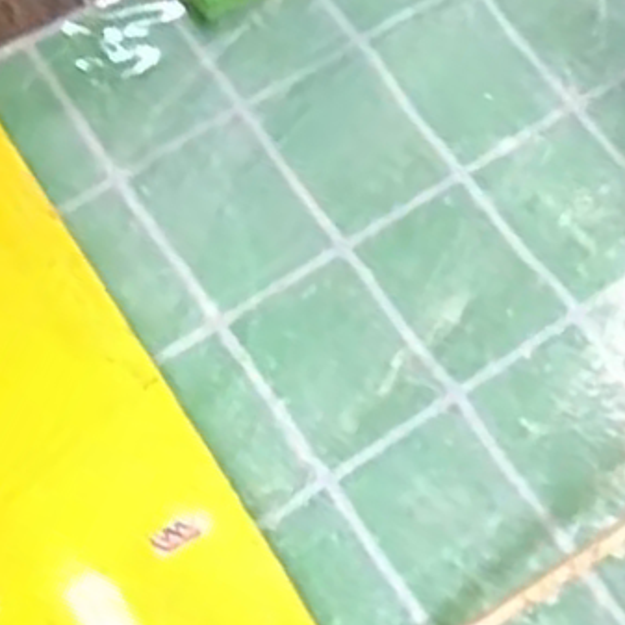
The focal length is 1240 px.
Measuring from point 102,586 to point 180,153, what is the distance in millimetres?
114

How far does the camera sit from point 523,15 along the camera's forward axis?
34.7 cm

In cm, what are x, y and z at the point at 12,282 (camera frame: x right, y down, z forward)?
(-7.3, -0.7, 29.7)

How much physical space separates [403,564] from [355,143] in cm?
10.9

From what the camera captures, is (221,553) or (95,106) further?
(95,106)

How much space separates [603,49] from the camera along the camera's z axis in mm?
346

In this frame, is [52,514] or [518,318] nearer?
[52,514]

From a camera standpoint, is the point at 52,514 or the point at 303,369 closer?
the point at 52,514

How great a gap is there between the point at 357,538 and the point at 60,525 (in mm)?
69

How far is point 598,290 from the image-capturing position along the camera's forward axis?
319 mm

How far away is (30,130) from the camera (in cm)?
32.0

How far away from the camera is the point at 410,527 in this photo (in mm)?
298

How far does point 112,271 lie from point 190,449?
5.5 centimetres

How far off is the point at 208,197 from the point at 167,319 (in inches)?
1.36

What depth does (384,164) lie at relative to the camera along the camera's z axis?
1.074 feet

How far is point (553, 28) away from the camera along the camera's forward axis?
0.35 meters

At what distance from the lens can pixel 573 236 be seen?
1.066 feet

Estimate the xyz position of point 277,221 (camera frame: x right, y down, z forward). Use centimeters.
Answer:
(-0.9, -2.3, 31.9)

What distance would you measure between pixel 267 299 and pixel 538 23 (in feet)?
0.37

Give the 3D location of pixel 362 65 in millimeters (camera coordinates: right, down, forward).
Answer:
(14, -67, 336)

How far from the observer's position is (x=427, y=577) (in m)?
0.29
